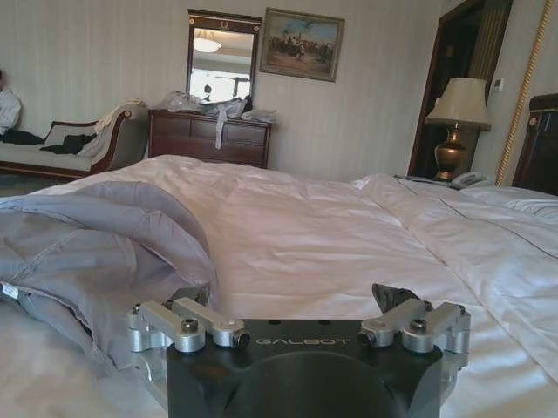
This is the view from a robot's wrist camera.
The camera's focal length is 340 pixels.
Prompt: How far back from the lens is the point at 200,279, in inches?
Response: 18.2 inches

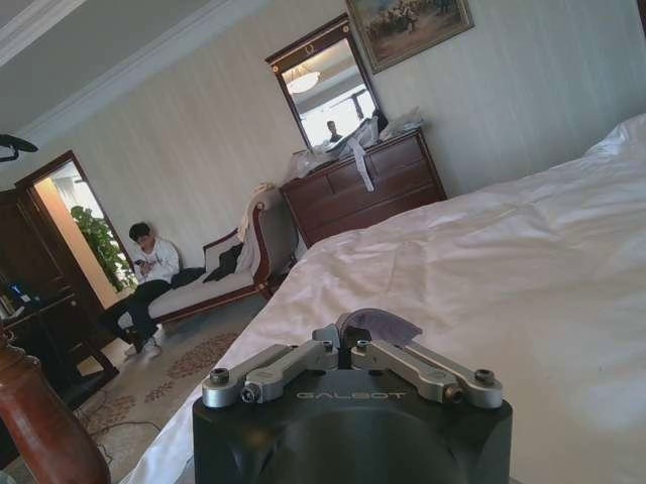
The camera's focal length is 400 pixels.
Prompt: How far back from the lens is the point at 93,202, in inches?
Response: 184.7 inches

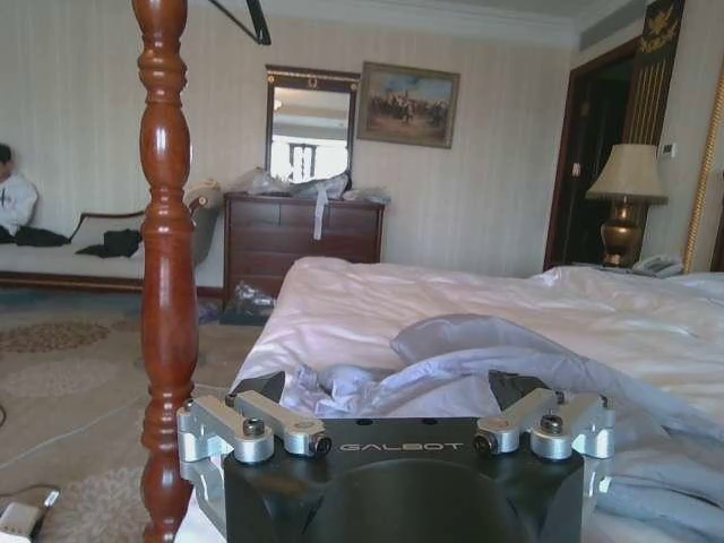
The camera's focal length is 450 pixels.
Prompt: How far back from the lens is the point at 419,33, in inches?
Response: 143.0 inches

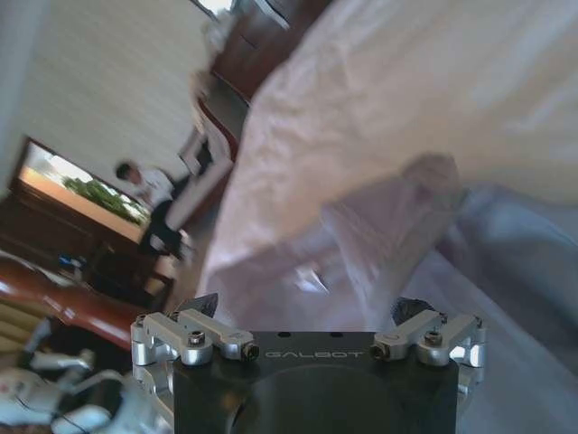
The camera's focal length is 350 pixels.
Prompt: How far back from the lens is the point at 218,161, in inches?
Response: 126.6 inches

